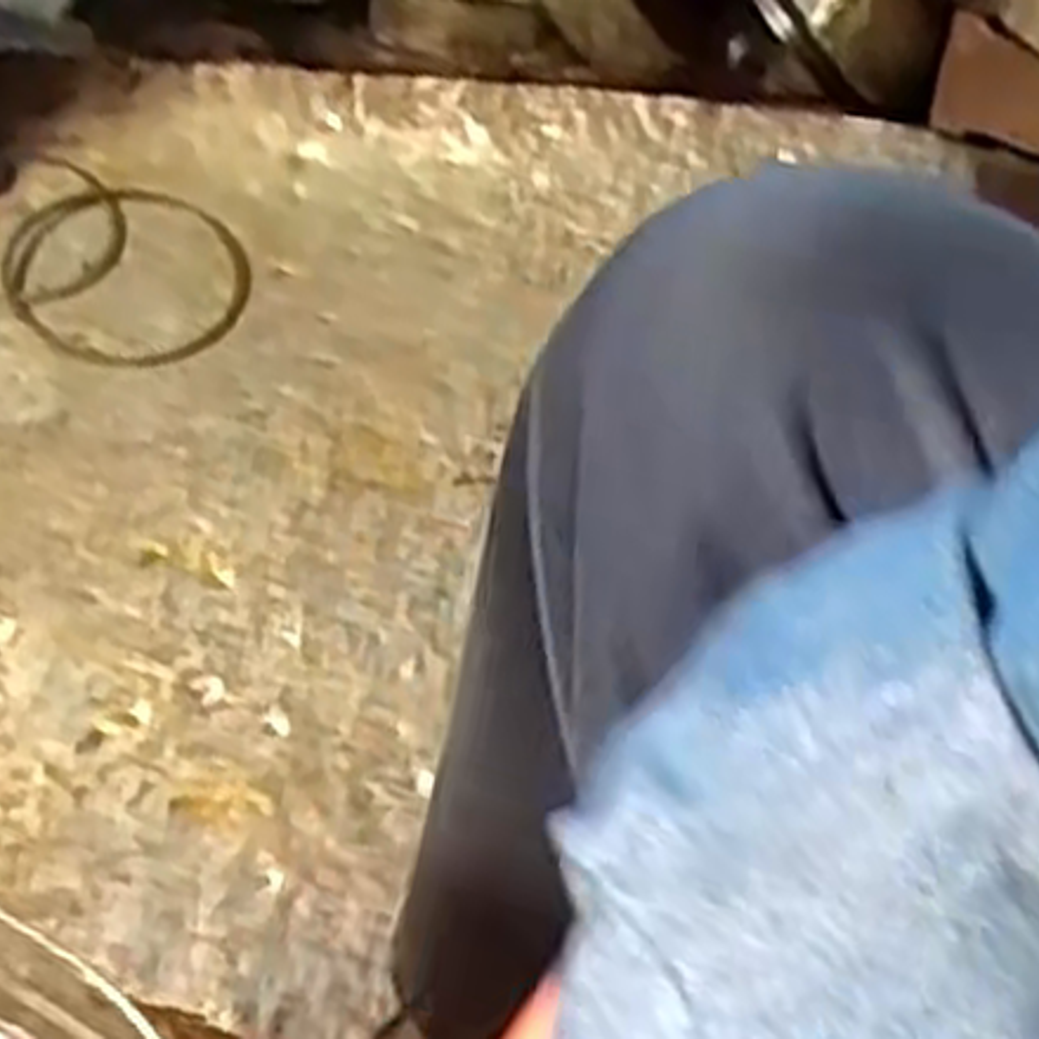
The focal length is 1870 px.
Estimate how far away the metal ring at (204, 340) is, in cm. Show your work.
Opposite edges: (0, 276), (252, 276)
True size ≈ 15.4 cm
Apparent size = 252 − 0 = 252 px
Depth = focal length × true size / apparent size = 1870 × 15.4 / 252 = 114.3 cm
